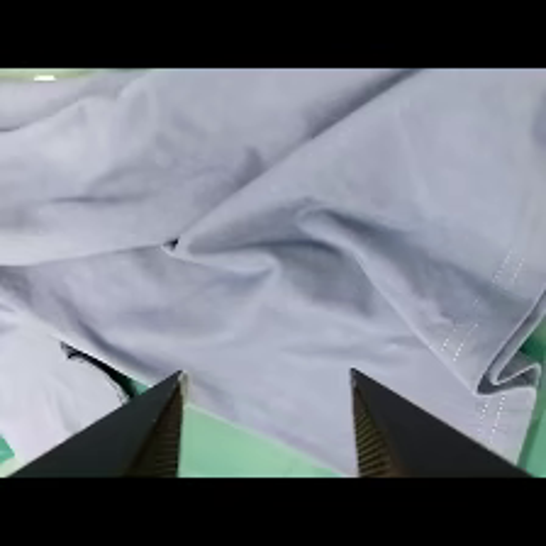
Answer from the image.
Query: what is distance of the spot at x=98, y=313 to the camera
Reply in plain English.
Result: The spot at x=98, y=313 appears at a camera distance of 404 millimeters.
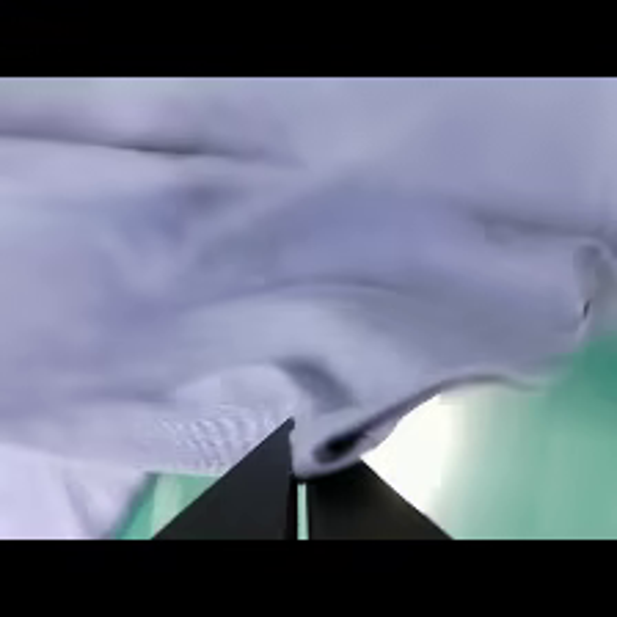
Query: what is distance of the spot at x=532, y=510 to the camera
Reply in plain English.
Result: The spot at x=532, y=510 appears at a camera distance of 301 millimeters.
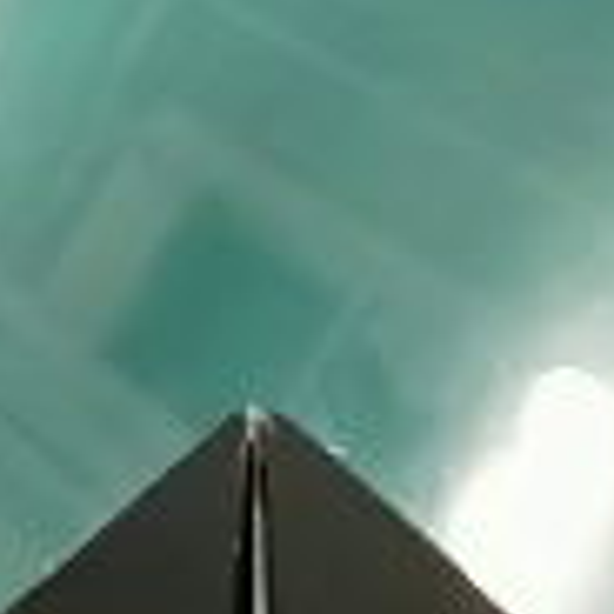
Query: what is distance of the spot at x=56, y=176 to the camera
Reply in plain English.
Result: The spot at x=56, y=176 appears at a camera distance of 530 millimeters.
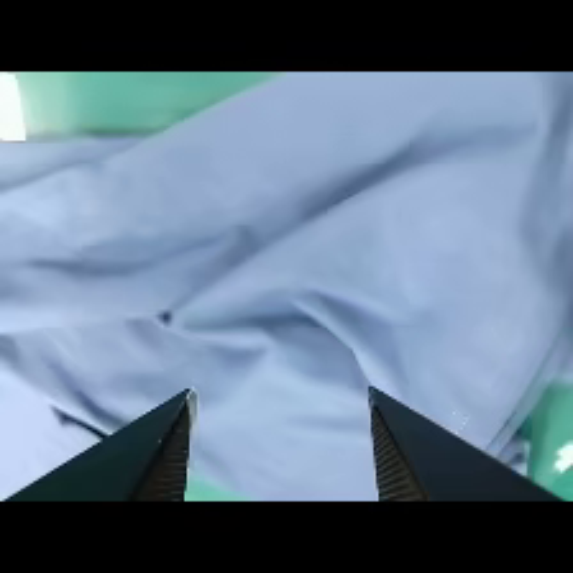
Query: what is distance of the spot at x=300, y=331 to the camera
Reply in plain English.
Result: The spot at x=300, y=331 appears at a camera distance of 318 millimeters.
